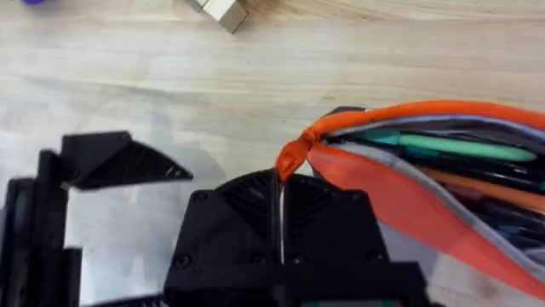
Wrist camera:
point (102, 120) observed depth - 16.2 inches
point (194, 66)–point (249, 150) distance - 5.1 inches
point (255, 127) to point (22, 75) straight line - 16.5 inches
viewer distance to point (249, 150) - 12.9 inches
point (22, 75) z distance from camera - 19.3 inches
